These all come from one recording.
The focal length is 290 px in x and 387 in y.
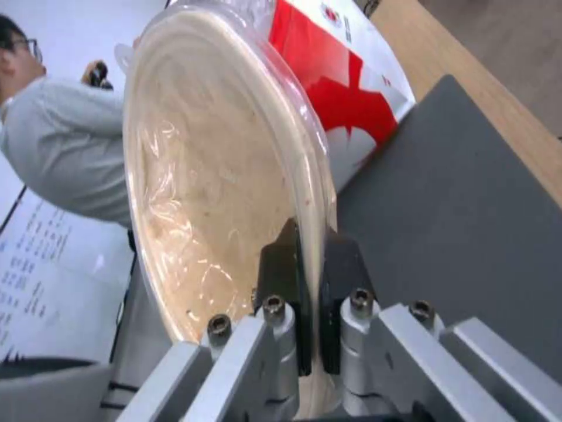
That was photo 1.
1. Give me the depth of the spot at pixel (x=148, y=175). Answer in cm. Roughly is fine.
About 19 cm.
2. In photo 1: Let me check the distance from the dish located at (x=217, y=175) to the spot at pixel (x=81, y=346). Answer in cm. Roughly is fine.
About 246 cm.
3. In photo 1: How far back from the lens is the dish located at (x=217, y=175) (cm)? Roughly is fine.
About 18 cm.
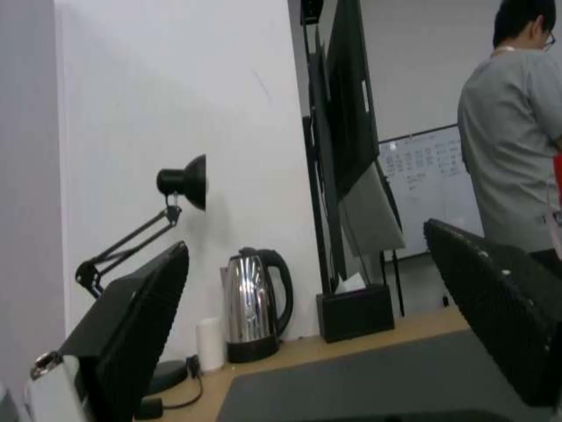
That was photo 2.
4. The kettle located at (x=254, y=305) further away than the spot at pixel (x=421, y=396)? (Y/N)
Y.
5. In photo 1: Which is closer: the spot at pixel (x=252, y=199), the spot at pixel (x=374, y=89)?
The spot at pixel (x=252, y=199).
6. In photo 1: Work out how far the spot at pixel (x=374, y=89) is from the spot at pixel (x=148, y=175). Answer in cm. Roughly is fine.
About 38 cm.
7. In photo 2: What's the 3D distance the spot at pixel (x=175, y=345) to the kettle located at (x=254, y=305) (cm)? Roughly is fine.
About 32 cm.
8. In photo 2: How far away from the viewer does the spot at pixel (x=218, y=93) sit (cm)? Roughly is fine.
About 98 cm.
